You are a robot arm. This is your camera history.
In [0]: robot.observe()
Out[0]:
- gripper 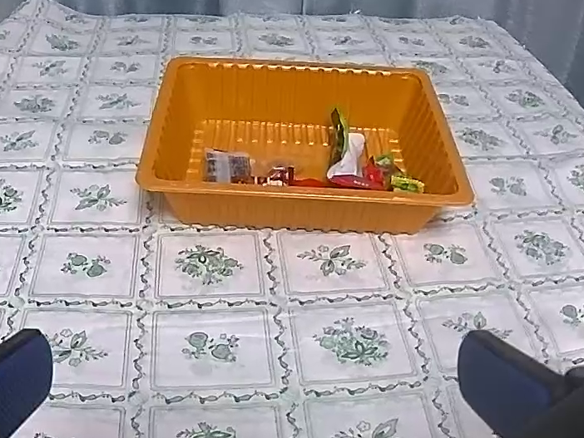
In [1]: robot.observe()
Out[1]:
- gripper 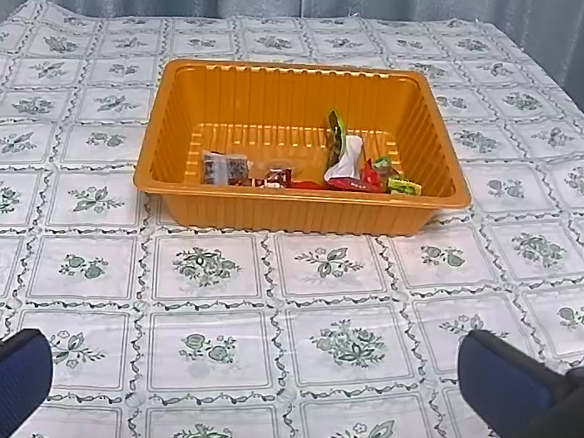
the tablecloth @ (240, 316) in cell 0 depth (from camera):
45.9 centimetres
